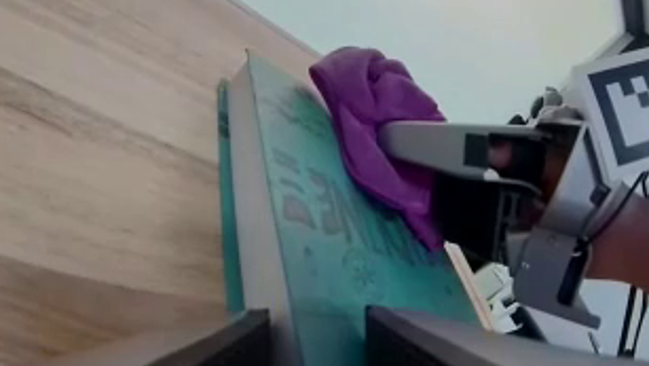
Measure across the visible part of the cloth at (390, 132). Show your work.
True span ≈ 15.2 cm
Opposite edges: (358, 47), (435, 251)
Span in the image = √((435 - 358)² + (251 - 47)²) = 218 px
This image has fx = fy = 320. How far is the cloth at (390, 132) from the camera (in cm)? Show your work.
Distance = focal length · true span / span in the image = 320 · 15.2 / 218 = 22.3 cm
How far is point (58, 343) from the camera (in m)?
0.069
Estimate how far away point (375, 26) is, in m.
0.874
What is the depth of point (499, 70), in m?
1.060
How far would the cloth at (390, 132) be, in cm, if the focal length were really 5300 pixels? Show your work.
Distance = focal length · true span / span in the image = 5300 · 15.2 / 218 = 369.5 cm
